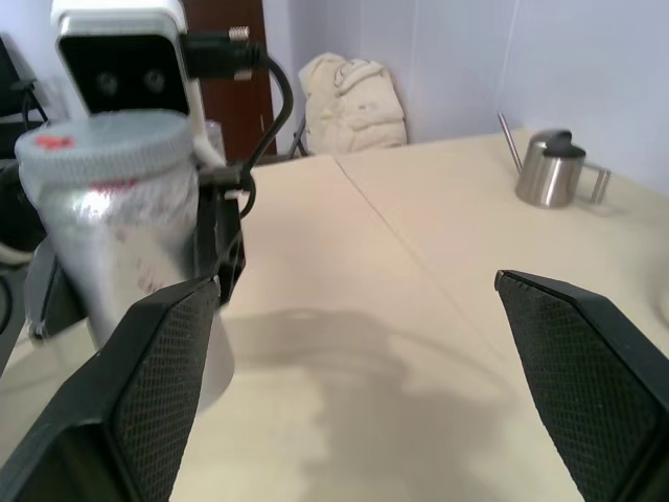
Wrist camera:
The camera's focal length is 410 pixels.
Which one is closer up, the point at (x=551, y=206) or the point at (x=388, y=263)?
the point at (x=388, y=263)

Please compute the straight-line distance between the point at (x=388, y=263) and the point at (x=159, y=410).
about 395 mm

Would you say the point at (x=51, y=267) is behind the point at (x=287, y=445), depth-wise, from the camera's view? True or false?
false

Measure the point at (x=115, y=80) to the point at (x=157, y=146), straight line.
about 62 mm

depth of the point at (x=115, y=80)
about 156 mm

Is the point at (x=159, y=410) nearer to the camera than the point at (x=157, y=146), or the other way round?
the point at (x=159, y=410)

